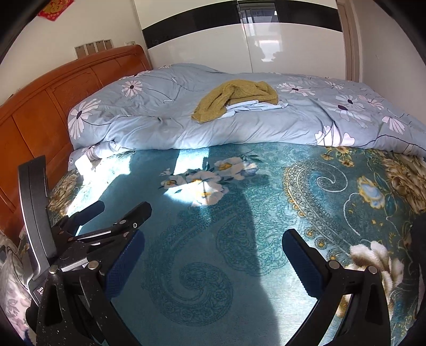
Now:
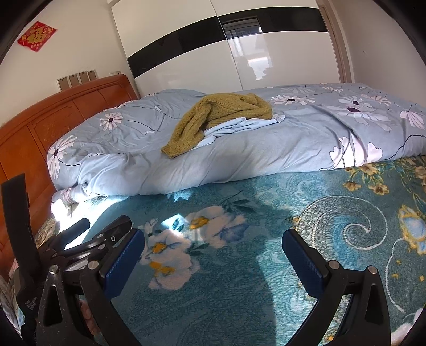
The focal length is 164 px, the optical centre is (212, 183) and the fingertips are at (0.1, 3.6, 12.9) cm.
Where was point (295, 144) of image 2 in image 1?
[291, 124]
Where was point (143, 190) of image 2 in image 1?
[177, 145]
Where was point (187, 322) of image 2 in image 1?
[223, 223]
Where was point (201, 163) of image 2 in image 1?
[226, 129]
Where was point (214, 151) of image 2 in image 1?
[236, 122]
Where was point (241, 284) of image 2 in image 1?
[255, 199]
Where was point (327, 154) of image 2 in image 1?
[313, 135]
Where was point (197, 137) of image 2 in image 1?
[222, 110]
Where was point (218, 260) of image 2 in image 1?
[240, 186]
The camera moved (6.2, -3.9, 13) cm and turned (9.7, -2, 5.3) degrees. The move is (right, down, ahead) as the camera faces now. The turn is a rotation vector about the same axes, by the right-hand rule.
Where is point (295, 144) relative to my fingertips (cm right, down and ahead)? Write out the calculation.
In image 1: (291, 124)
Lens distortion: too large to triangulate
Depth by eye ≈ 26.1 cm
Right of the camera ≈ 14.8 cm
Down from the camera ≈ -7.0 cm
From the fingertips = (right, down, depth) - fingertips = (14.8, -7.0, 26.1) - (0.1, 3.6, 12.9) = (14.7, -10.6, 13.2) cm
Would closing now pinch that exact spot? no
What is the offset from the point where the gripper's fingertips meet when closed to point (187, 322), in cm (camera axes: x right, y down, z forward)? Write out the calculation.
In image 1: (223, 223)
Lens distortion: too large to triangulate
Depth by eye ≈ 12.4 cm
Right of the camera ≈ -2.7 cm
Down from the camera ≈ 14.7 cm
From the fingertips = (right, down, depth) - fingertips = (-2.7, 14.7, 12.4) - (0.1, 3.6, 12.9) = (-2.8, 11.1, -0.5) cm
Would closing now pinch that exact spot? no
